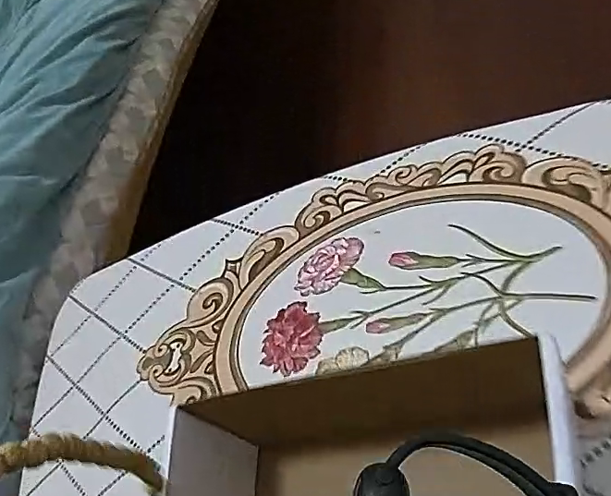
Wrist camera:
Where along the depth axis is the surface at (541, 310), counting from the camera?

26.7 cm

Judging by depth only, is the surface at (311, 136) nearer to the viewer than the surface at (422, 219)? Write 1 for yes and 0 for no.

0

Where along the depth axis is the surface at (299, 280), counting from the camera?

36.6 cm

What's the depth to the surface at (155, 57)?

82.7 cm

How distant is the surface at (541, 310) from the surface at (299, 280)?

15.6 cm

